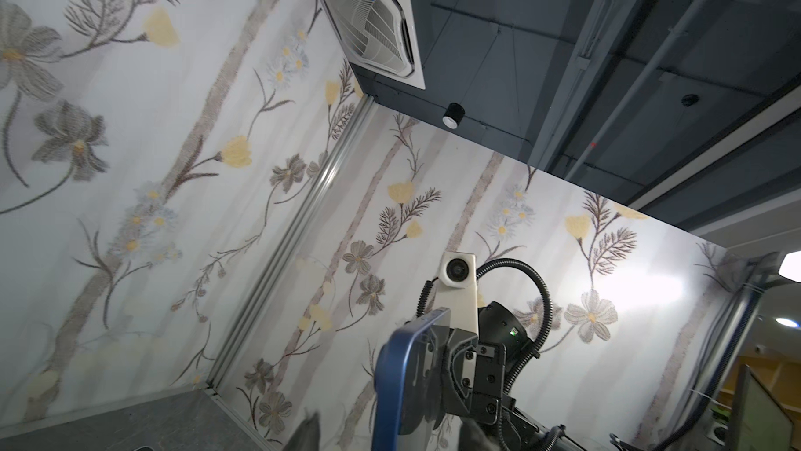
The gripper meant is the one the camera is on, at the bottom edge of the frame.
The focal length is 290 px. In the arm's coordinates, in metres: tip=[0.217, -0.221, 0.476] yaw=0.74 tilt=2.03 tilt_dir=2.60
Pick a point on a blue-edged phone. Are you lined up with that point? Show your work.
Blue-edged phone: pixel (406, 380)
Where the gripper would land if lowered straight down: (386, 430)
Error right in the image ≈ -0.001 m
Error up in the image ≈ 0.000 m
Image right, in the arm's axes = (cos(yaw), sin(yaw)) = (cos(0.74), sin(0.74)) = (0.738, 0.674)
Image up, in the arm's axes = (-sin(yaw), cos(yaw)) = (-0.674, 0.738)
Move = error right × image right + error up × image up = -0.001 × (0.738, 0.674) + 0.000 × (-0.674, 0.738) = (-0.001, -0.001) m
New position = tip + move = (0.217, -0.221) + (-0.001, -0.001) = (0.216, -0.222) m
Length of the move = √((-0.001)² + (-0.001)²) = 0.001 m
Lined up (within 0.02 m)? 0.001 < 0.02, so yes
